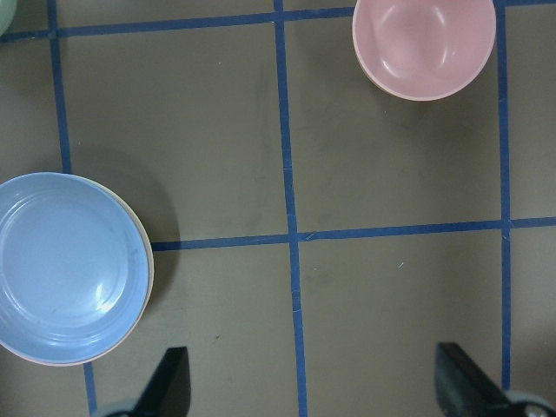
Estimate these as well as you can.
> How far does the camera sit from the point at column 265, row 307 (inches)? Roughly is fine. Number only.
18
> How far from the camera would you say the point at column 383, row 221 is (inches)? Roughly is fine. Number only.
18
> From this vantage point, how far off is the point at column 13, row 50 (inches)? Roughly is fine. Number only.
17
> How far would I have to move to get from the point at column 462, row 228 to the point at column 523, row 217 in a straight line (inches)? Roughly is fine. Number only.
3
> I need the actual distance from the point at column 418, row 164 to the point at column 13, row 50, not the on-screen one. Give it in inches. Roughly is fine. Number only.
18
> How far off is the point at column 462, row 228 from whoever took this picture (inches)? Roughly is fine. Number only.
18
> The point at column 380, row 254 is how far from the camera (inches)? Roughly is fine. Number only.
18
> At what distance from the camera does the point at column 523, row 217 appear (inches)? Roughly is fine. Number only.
18
